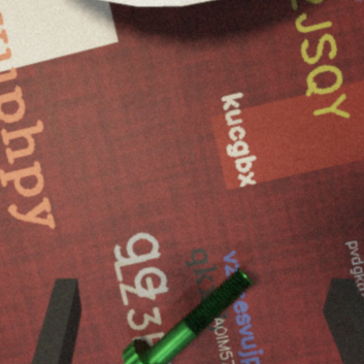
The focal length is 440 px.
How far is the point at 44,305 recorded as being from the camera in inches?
7.58

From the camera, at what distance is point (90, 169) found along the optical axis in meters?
0.190

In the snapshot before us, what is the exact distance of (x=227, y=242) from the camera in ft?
0.628

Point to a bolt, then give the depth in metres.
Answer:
(180, 335), 0.176 metres

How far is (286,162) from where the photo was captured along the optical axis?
0.190 meters

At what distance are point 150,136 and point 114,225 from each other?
0.041 metres

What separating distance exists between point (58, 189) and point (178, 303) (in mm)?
73

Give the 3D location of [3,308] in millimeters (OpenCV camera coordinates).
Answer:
(-81, 57, 192)

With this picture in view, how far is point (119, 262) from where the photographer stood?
192 mm

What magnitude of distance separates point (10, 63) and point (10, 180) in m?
0.050

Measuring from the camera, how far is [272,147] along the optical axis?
7.47 inches

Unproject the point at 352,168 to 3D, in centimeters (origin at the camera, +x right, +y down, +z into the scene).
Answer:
(7.1, -0.5, 19.0)

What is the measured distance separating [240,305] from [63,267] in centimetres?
8.0

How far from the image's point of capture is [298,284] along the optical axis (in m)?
0.192

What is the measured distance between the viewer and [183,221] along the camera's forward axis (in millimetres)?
191
